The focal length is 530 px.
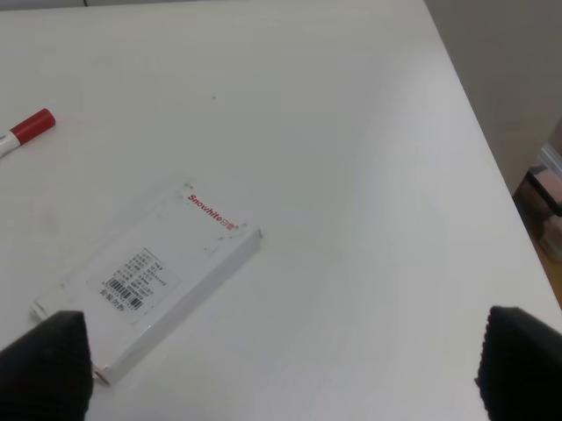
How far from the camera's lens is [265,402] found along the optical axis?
0.340 m

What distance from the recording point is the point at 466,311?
1.255 feet

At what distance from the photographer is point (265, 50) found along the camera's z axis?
1.878ft

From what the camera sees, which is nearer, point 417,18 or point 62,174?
point 62,174

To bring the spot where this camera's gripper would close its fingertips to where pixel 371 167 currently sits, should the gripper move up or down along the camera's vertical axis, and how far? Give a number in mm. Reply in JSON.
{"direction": "up", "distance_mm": 68}

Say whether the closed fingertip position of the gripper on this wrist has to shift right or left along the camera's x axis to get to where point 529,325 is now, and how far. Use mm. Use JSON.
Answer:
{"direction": "right", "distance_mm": 46}

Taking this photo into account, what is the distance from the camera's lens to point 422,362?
358 millimetres

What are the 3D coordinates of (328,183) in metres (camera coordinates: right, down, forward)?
(0.039, -0.024, 0.456)

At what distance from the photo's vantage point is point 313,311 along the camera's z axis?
1.249 ft

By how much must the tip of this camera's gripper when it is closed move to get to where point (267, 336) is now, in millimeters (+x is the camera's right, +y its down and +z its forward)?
(-13, 56, 248)

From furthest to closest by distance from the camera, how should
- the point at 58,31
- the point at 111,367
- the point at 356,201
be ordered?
the point at 58,31
the point at 356,201
the point at 111,367

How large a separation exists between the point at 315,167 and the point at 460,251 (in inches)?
5.46

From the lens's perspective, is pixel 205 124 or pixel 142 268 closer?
pixel 142 268

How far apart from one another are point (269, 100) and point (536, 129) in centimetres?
73.7

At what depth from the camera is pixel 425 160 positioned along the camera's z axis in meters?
0.474

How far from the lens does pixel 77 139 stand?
1.595ft

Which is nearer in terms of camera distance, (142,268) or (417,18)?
(142,268)

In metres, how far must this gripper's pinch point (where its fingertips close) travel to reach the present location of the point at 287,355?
0.249

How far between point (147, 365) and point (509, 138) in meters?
0.929

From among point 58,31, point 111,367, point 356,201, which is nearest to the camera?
point 111,367

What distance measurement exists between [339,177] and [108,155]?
204 millimetres

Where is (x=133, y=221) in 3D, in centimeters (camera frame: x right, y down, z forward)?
(-12.0, 0.8, 42.8)

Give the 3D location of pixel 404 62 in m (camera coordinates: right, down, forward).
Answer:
(0.127, -0.155, 0.562)

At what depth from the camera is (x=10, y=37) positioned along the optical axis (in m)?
0.583

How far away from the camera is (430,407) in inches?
13.39

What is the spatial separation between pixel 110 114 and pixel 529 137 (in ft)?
2.843

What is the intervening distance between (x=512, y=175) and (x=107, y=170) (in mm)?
978
